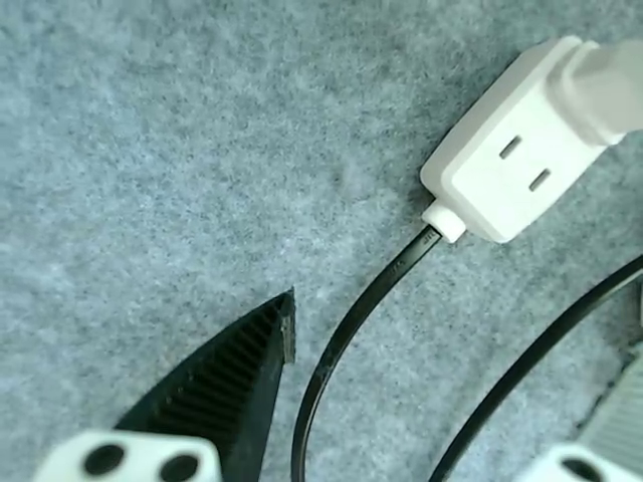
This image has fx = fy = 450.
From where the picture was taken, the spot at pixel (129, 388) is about 5 inches away.
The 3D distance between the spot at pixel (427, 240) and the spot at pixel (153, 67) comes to 3 inches.
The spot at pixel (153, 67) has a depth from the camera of 5 inches.
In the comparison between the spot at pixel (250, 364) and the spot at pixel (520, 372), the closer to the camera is the spot at pixel (250, 364).
